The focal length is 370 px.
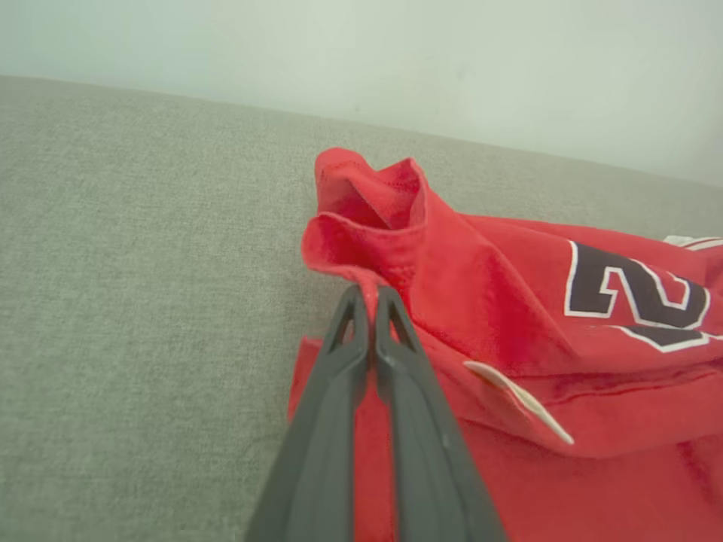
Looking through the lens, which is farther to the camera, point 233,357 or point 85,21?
point 85,21

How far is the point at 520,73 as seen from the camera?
0.47 meters

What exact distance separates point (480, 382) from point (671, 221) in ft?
1.10

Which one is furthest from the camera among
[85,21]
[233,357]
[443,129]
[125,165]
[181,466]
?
[443,129]

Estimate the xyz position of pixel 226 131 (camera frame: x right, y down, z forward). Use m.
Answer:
(-0.094, -0.098, 0.255)

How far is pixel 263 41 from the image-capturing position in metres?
0.41

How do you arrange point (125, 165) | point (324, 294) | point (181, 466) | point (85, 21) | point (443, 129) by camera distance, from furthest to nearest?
point (443, 129) > point (85, 21) > point (125, 165) > point (324, 294) > point (181, 466)

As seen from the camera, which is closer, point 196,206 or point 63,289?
point 63,289

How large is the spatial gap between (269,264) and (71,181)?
0.12 metres

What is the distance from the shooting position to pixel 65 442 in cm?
12.1

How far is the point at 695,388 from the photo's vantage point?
6.06 inches

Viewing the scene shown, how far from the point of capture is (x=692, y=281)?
19.7cm

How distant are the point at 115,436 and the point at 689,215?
492 mm

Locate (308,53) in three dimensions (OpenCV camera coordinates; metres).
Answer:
(-0.060, -0.248, 0.420)

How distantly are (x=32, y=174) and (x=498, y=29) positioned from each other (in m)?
0.47

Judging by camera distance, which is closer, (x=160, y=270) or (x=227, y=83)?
(x=160, y=270)

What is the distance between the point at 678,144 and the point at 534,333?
653mm

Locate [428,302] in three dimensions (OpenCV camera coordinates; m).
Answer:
(0.026, 0.012, 0.144)

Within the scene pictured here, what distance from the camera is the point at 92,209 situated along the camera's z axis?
183mm

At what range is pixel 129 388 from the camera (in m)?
0.14

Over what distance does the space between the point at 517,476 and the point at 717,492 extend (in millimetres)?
105

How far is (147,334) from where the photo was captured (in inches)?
5.90

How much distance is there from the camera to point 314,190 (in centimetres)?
23.1
